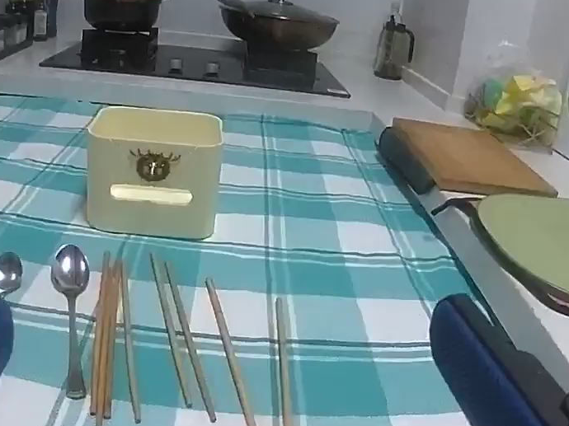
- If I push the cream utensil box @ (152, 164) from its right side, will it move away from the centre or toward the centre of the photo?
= away from the centre
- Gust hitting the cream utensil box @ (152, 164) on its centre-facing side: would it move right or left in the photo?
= left
